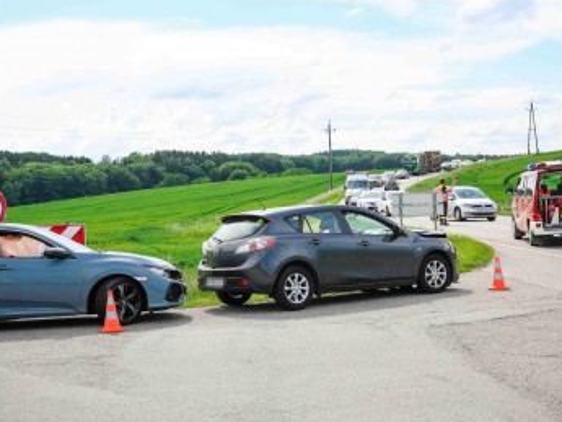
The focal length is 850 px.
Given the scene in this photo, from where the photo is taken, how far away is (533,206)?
24.0 m

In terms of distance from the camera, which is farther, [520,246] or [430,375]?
[520,246]

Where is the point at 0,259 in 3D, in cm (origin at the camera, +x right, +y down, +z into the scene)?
(-389, 68, 1182)

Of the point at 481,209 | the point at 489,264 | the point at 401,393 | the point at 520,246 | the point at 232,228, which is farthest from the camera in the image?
the point at 481,209

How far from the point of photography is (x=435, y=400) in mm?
6917

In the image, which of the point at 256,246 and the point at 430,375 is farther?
the point at 256,246

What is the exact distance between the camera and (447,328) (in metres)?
10.7

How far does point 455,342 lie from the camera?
9611 millimetres

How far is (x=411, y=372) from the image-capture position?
26.4ft

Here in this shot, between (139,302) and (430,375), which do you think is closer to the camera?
(430,375)

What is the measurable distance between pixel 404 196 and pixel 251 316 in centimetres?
1511

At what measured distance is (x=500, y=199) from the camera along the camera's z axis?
65.4 metres

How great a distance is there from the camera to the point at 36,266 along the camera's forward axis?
11.9m

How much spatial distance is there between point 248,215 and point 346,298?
7.54ft

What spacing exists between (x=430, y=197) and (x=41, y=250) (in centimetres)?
1646

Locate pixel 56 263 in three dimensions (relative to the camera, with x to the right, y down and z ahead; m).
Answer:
(-3.18, 0.74, 12.03)

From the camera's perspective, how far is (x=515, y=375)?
7.75 meters

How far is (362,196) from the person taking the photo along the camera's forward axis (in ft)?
165

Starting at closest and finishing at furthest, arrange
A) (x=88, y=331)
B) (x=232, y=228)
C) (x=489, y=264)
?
(x=88, y=331)
(x=232, y=228)
(x=489, y=264)

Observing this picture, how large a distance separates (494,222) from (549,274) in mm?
23741

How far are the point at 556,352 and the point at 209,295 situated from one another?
8.46 metres

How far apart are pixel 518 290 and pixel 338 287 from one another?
3114 mm

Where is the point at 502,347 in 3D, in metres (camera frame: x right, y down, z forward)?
(2.40, 1.48, 9.18)
